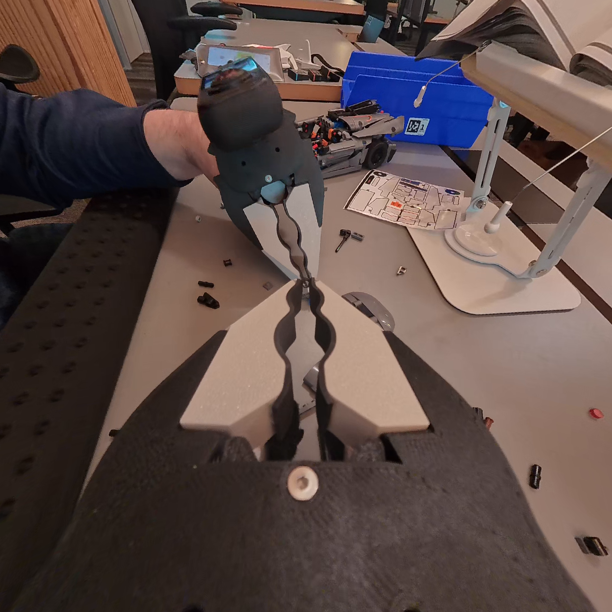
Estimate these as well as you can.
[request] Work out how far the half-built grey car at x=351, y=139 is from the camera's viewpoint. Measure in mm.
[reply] 421 millimeters or so.
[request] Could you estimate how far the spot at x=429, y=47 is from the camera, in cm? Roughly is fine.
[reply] The spot at x=429, y=47 sits about 36 centimeters away.
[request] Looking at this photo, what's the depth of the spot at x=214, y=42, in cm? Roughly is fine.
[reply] It's roughly 90 centimeters from the lens.
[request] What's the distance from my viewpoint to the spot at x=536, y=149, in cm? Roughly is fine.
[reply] Approximately 185 centimeters.
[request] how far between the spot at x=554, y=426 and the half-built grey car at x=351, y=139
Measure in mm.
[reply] 448 millimeters
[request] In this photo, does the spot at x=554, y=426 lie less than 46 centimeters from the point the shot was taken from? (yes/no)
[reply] yes
